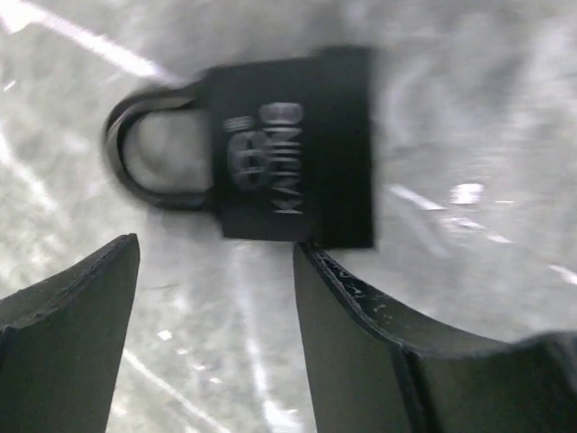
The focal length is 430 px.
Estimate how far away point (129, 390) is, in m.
0.200
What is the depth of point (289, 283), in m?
0.160
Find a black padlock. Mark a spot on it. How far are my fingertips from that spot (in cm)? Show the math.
Where the fingertips would meet: pixel (216, 247), depth ≈ 14.9 cm
Black padlock: pixel (286, 107), depth ≈ 11.7 cm
Ahead = object depth - fingertip depth = 11.7 - 14.9 = -3.2 cm
Right of the fingertips ≈ 2.0 cm
Down from the fingertips ≈ -4.2 cm
Distance = sqrt(ahead^2 + right^2 + down^2) = sqrt((-3.2)^2 + 2.0^2 + (-4.2)^2) = 5.6 cm
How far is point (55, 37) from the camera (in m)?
0.146
